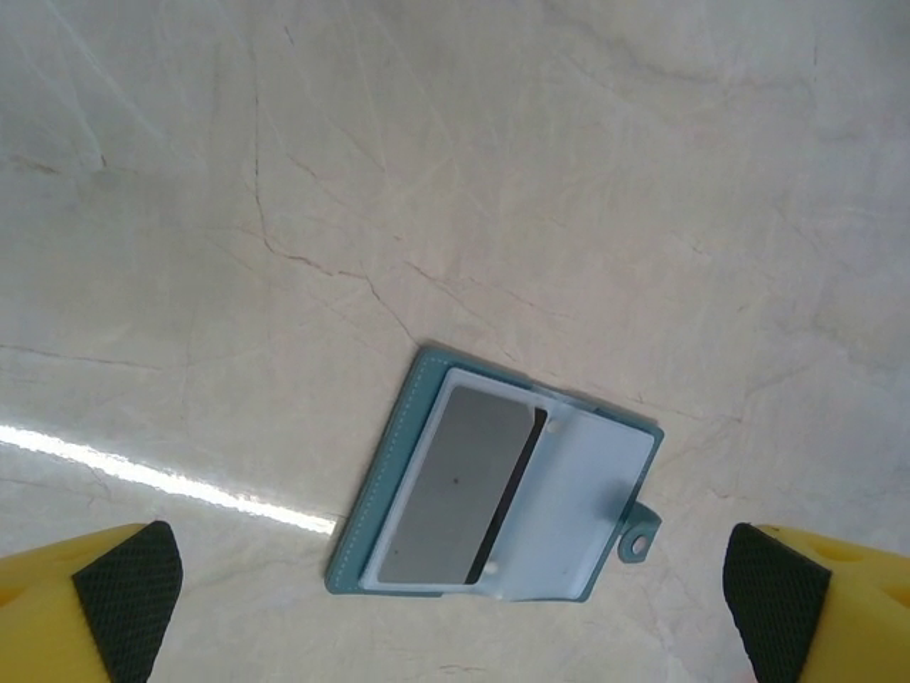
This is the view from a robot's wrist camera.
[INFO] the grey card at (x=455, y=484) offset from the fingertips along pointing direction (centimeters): 11.2
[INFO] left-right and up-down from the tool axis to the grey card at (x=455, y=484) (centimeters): 0.3 right / 8.0 down
